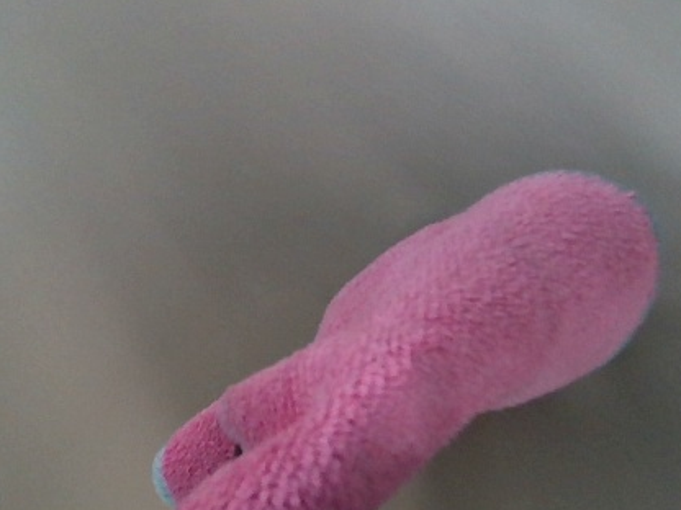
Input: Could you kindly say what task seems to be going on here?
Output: It looks as though a soft fabric item is being handled or approached, though the exact task isn't clear.
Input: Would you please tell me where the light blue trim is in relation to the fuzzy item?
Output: The light blue trim is along the edges of the fuzzy pink item.
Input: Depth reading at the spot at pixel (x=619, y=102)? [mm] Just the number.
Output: 200
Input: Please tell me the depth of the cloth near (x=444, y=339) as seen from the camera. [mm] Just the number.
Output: 150
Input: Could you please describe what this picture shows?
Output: The picture shows a soft, fuzzy pink fabric item with hints of light blue at its edges, in front of a plain, blurry grey background.
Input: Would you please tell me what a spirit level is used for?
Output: A spirit level is used to check whether a surface is perfectly horizontal or vertical.
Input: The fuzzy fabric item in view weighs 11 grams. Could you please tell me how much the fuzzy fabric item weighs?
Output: The fuzzy fabric item weighs 11 grams.
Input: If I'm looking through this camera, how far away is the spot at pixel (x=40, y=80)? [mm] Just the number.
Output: 361
